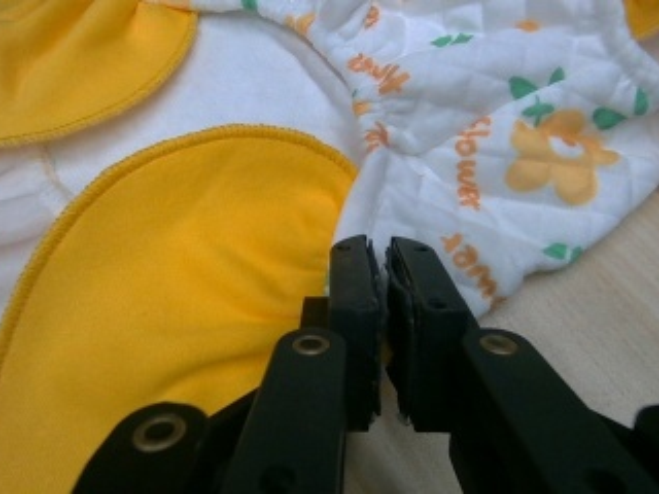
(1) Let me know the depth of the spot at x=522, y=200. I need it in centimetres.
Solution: 11.9 cm
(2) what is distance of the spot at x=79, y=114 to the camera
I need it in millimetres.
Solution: 131 mm
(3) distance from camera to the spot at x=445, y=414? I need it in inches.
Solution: 2.9 in
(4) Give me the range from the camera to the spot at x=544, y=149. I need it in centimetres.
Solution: 12.0 cm
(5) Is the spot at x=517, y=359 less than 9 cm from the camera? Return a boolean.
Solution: True
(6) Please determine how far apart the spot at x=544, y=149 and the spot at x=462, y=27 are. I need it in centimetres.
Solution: 4.4 cm
